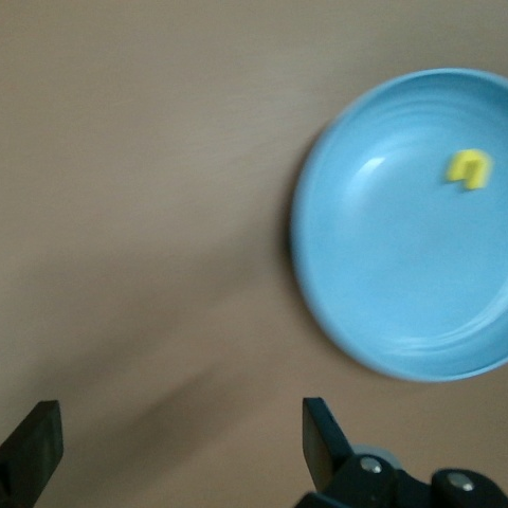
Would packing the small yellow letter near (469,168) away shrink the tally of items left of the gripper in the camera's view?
No.

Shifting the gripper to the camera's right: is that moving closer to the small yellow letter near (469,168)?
Yes.

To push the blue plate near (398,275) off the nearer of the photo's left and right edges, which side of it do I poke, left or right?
Left.

